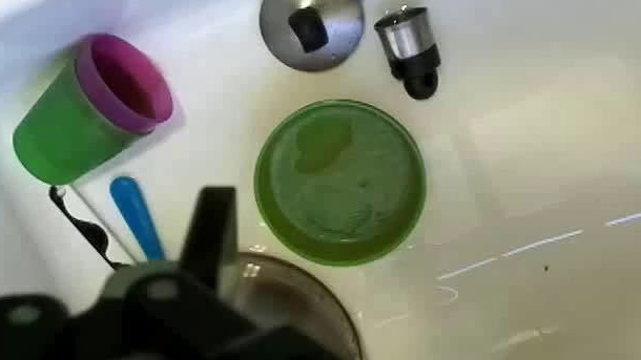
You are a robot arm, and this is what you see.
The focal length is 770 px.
To bring the blue-handled utensil at column 136, row 216 to the kettle at column 307, row 302, is the motion to the right or to the left in the image?
right
The small lid at column 311, row 20 stays where it is. Does the blue-handled utensil at column 136, row 216 need to be moved left or right to reach it?
right
Is the width of the green bowl at column 340, row 182 greater than 53 millimeters? Write 1 for yes and 0 for no.
1
